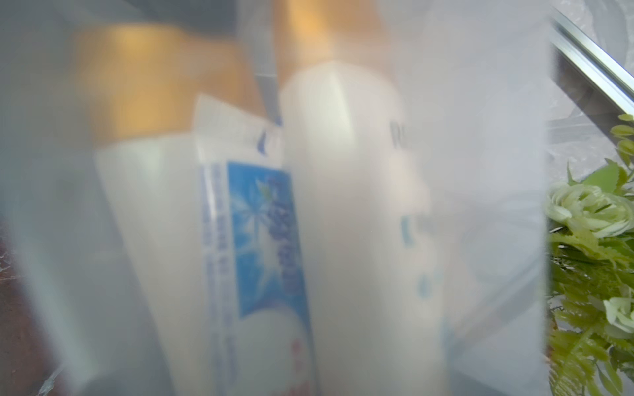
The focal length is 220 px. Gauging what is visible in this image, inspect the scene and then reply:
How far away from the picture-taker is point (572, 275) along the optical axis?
219 mm

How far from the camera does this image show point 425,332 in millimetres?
86

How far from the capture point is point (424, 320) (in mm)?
87

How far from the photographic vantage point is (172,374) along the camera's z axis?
0.247ft

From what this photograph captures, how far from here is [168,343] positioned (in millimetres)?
74

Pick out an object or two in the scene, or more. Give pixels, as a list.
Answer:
- white-blue toothpaste tube (261,233)

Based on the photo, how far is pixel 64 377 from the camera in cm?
16.7

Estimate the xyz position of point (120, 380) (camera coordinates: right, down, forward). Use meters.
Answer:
(-0.155, 0.138, 0.182)

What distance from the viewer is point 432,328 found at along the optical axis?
8.8 centimetres

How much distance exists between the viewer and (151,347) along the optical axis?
0.661ft
